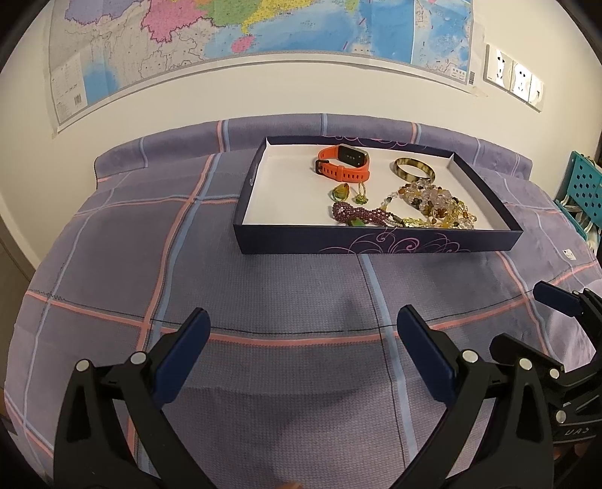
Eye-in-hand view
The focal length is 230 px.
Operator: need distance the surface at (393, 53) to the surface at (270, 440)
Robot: 48.7 centimeters
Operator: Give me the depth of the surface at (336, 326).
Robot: 14.5 centimeters
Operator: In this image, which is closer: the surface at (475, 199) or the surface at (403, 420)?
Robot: the surface at (403, 420)
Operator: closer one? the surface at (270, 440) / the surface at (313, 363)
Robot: the surface at (270, 440)
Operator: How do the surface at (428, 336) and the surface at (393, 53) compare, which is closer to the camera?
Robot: the surface at (428, 336)
